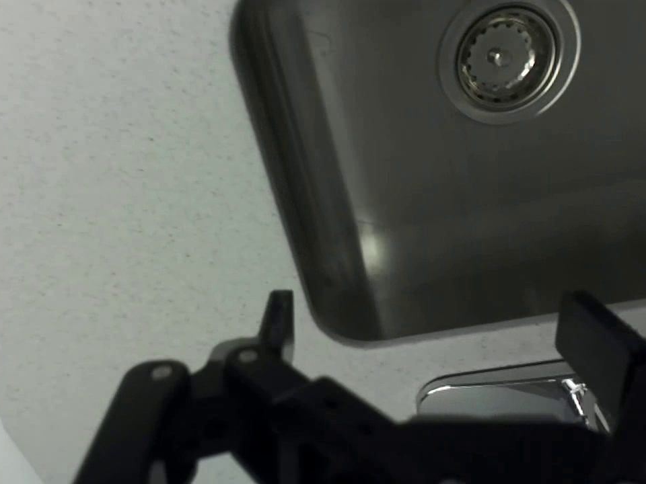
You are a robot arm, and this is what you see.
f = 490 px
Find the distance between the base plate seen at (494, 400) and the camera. 379 millimeters
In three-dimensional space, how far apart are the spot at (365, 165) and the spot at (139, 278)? 230 millimeters
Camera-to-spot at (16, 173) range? 333 millimeters
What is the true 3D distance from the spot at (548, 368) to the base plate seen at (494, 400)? 47 millimeters
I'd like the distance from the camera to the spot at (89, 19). 286 millimeters
